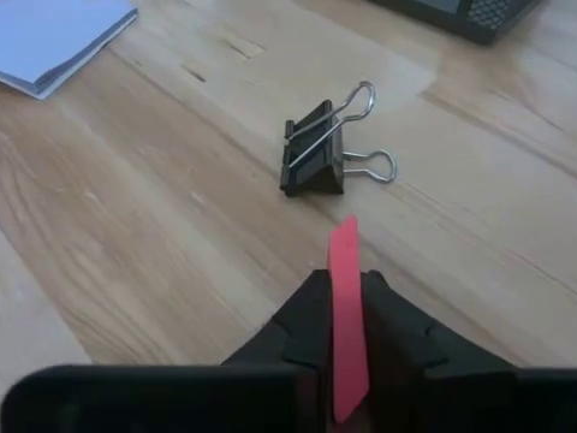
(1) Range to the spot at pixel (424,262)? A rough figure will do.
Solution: Maybe 4 inches.
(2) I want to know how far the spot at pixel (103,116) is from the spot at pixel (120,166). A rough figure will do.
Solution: Roughly 1 inch.
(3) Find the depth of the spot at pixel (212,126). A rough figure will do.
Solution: Roughly 5 inches.
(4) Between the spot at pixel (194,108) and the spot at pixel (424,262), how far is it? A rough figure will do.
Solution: Around 4 inches.
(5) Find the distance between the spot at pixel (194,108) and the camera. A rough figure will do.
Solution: Roughly 6 inches from the viewpoint.
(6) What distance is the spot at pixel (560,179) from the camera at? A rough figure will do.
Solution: The spot at pixel (560,179) sits about 5 inches away.
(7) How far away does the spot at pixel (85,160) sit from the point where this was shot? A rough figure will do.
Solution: I'd say 5 inches.
